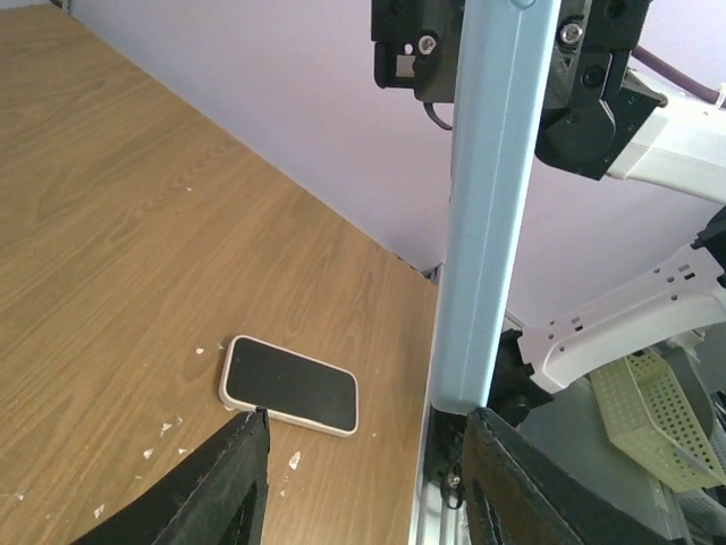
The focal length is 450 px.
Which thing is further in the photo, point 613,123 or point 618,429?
point 618,429

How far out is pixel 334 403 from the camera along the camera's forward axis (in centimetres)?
47.2

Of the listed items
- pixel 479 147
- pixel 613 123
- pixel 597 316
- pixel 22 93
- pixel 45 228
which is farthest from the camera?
pixel 22 93

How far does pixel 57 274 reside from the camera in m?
0.390

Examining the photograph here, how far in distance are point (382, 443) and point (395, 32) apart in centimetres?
42.2

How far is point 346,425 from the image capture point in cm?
46.5

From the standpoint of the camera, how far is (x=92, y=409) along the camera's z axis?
13.55 inches

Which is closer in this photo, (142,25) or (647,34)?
(647,34)

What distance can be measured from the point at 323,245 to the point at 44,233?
0.335 m

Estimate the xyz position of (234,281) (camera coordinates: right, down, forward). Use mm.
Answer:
(-144, 4, 506)

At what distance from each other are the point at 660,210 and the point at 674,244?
0.233ft

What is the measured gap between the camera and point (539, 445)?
0.664 meters

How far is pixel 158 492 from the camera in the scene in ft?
0.203

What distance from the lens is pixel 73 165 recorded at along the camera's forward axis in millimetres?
467

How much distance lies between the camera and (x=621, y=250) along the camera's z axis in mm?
725

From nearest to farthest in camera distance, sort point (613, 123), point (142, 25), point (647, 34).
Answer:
point (613, 123), point (647, 34), point (142, 25)

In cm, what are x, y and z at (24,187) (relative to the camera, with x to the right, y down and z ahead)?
(-32.1, -8.5, 41.9)

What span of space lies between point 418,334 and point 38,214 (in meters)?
0.474

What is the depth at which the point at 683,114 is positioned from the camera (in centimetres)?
26.4

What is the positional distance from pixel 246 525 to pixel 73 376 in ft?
1.103

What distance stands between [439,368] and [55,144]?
0.531 meters

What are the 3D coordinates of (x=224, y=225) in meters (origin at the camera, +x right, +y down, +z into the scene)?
(-0.169, -0.064, 0.548)

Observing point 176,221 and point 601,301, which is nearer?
point 601,301
